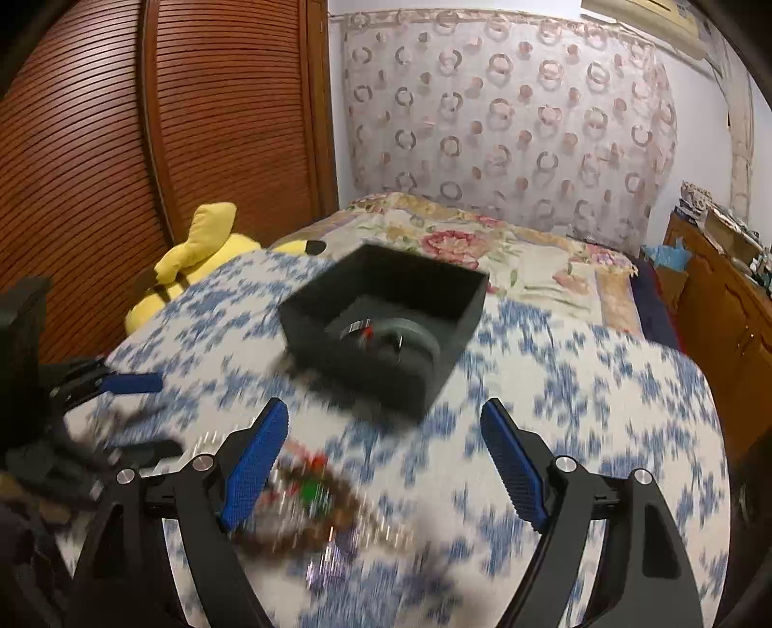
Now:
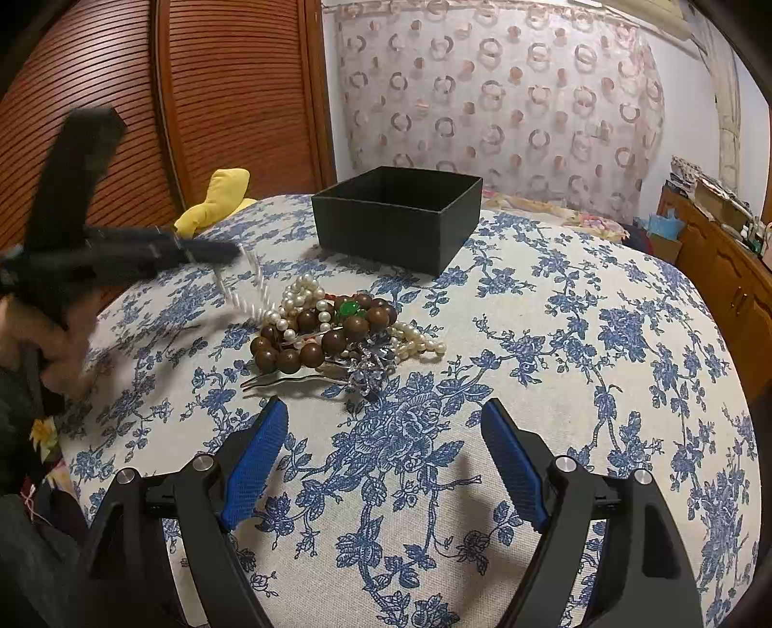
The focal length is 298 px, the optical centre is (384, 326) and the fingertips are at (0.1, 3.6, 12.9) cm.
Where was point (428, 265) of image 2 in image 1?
[410, 407]
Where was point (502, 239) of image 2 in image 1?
[504, 350]
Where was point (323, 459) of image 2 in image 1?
out of view
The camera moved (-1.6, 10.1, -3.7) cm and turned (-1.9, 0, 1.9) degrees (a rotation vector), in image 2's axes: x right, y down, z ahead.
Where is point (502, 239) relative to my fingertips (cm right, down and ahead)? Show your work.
Same point in image 1: (504, 350)
Lens distortion: too large to triangulate
Depth ≈ 28.8 cm
Right of the camera ≈ 12.4 cm
Down from the camera ≈ -9.2 cm
From the fingertips = (right, down, depth) − fingertips = (12.4, -9.2, 28.8) − (0.1, 3.6, 12.9) = (12.3, -12.8, 15.9) cm
Is that point where the fingertips would close? no
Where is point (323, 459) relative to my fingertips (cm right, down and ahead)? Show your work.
Same point in image 1: out of view, so can't triangulate
Depth ≈ 13.1 cm
Right of the camera ≈ -2.9 cm
Down from the camera ≈ 6.4 cm
From the fingertips = (right, down, depth) − fingertips = (-2.9, 6.4, 13.1) − (0.1, 3.6, 12.9) = (-3.0, 2.8, 0.2) cm
Is that point where the fingertips would close? no
